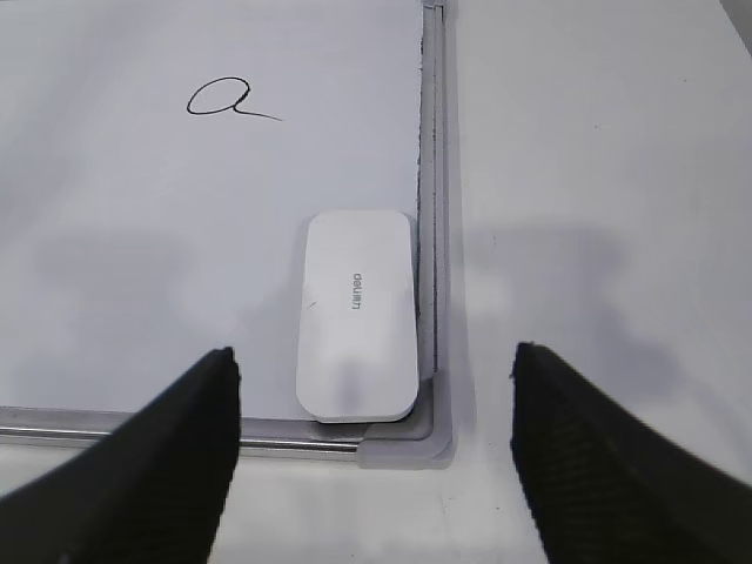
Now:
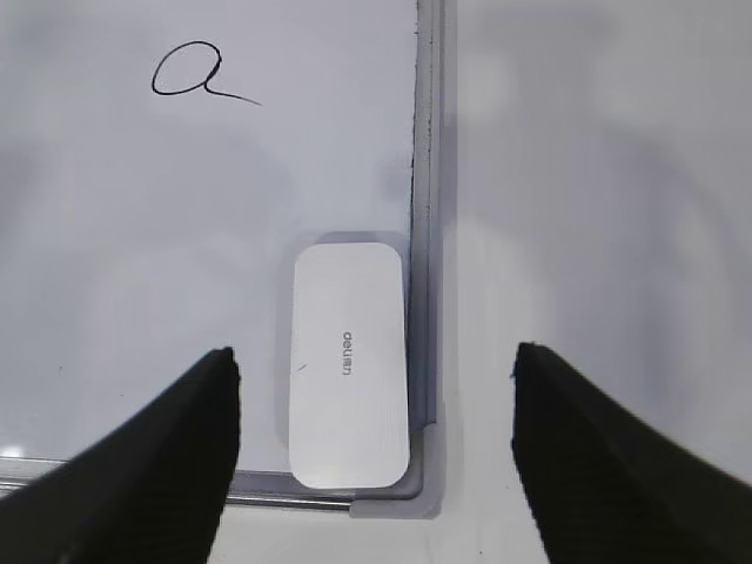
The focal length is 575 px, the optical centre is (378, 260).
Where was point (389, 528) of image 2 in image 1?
[399, 479]
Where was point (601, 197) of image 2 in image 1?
[597, 188]
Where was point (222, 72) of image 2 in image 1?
[250, 98]
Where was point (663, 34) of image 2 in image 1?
[640, 70]
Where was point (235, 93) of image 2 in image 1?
[261, 112]
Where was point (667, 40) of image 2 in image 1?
[645, 74]
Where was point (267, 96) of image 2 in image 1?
[288, 114]
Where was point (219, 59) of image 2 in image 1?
[247, 89]
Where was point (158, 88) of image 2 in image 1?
[191, 110]
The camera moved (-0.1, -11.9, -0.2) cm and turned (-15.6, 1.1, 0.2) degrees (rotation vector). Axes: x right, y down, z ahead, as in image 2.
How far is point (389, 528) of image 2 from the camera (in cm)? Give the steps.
Match in image 1: (399, 479)
Lens distortion: small
With the camera's turn undone = (399, 479) rotated by (15.6, -1.1, -0.2) degrees = (387, 313)
Shift in y = 313 − 528 = -215 px
Pixels from centre = 313 − 260 = 53 px
Depth = (focal length × move down − pixels from centre × move ahead) ÷ shift = (575 × (-11.9) − 53 × (-0.2)) ÷ (-215) = (-6842.5 − (-10.6)) ÷ (-215) = -6831.9 ÷ (-215) = 31.8 cm
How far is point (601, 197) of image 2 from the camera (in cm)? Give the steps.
Match in image 1: (597, 188)
Lens distortion: small
With the camera's turn undone = (597, 188) rotated by (15.6, -1.1, -0.2) degrees = (600, 19)
Shift in y = 19 − 197 = -178 px
Pixels from centre = 19 − 260 = -241 px
Depth = (focal length × move down − pixels from centre × move ahead) ÷ shift = (575 × (-11.9) − (-241) × (-0.2)) ÷ (-178) = (-6842.5 − 48.2) ÷ (-178) = -6890.7 ÷ (-178) = 38.7 cm
